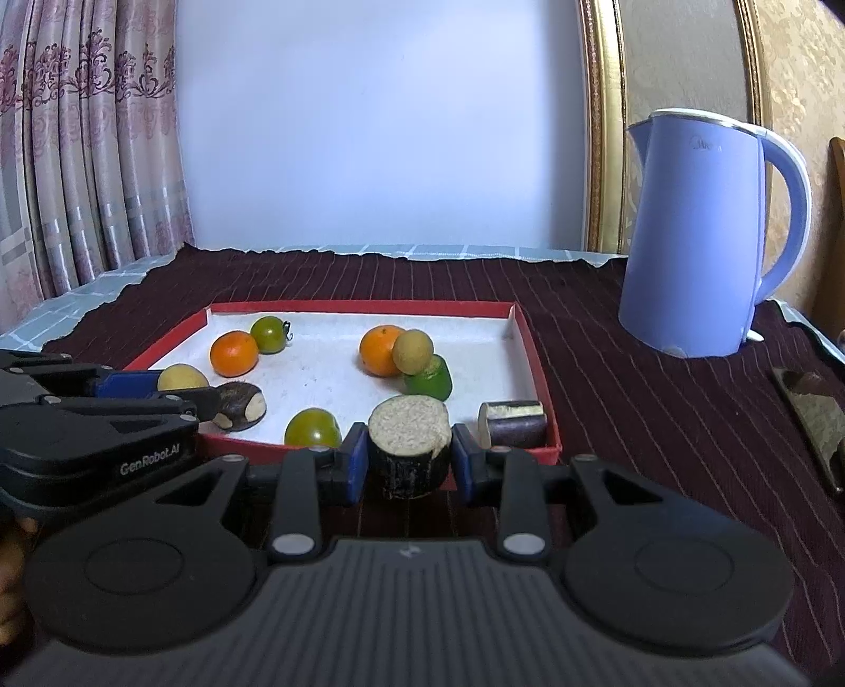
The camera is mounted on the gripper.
i need the depth for the bright green fruit at pixel (431, 378)

Around 0.261 m.

To pick up the small yellow fruit at pixel (413, 350), how wide is it across?

Around 0.027 m.

What's the depth to the small yellow fruit at pixel (413, 350)?

Around 0.253 m.

Which of the blue kettle or the dark red striped cloth is the shorter distance from the camera?

The dark red striped cloth.

What's the depth of the green tomato in this frame?

Around 0.338 m.

